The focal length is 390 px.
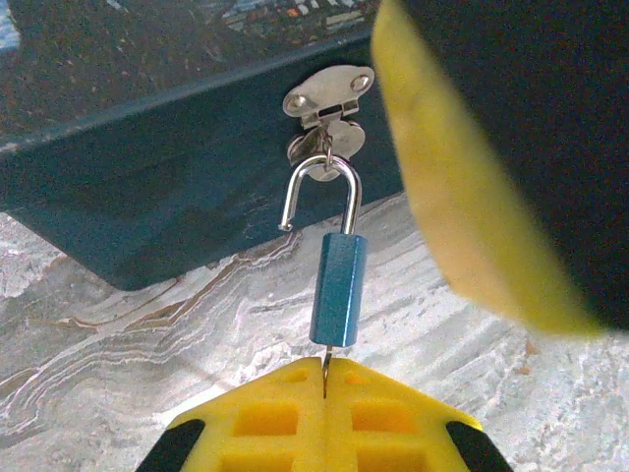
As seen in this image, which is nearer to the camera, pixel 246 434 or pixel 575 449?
pixel 246 434

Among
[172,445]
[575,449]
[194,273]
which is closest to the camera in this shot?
[172,445]

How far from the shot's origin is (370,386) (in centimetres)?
7.6

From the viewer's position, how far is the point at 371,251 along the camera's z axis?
14.1 centimetres

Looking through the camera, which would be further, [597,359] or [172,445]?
[597,359]

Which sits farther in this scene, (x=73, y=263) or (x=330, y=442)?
(x=73, y=263)

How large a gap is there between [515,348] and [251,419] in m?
0.091

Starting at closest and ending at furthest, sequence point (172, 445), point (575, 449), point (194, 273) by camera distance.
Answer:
point (172, 445)
point (575, 449)
point (194, 273)

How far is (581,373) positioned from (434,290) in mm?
50

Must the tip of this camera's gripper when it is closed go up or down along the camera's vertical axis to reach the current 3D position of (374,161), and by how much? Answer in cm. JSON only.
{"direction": "up", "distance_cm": 5.9}

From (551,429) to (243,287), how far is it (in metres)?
0.105

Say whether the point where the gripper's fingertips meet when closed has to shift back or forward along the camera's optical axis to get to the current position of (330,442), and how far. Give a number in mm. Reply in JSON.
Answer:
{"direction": "back", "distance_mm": 35}

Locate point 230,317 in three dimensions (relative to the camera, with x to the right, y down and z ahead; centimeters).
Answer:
(-2.8, 2.8, 13.2)

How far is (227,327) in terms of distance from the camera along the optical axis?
130 mm

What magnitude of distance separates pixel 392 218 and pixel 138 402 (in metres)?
0.107

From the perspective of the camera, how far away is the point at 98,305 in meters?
0.136

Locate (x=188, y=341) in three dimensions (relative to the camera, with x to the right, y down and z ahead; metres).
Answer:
(-0.042, 0.035, 0.129)

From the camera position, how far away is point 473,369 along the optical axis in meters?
0.120

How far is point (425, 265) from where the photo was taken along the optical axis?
0.137 metres

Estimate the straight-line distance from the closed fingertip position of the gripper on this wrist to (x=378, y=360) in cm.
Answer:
3.6

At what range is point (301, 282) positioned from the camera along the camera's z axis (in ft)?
0.448

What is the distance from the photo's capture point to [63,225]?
0.105 meters

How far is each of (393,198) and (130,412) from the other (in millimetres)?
117

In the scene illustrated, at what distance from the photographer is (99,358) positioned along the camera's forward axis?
5.02 inches

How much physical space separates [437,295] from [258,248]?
66mm

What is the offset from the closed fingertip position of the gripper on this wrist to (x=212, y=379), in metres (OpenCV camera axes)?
(-0.034, 0.011, 0.030)

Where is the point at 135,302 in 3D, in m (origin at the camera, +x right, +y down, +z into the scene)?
(-0.063, 0.023, 0.136)
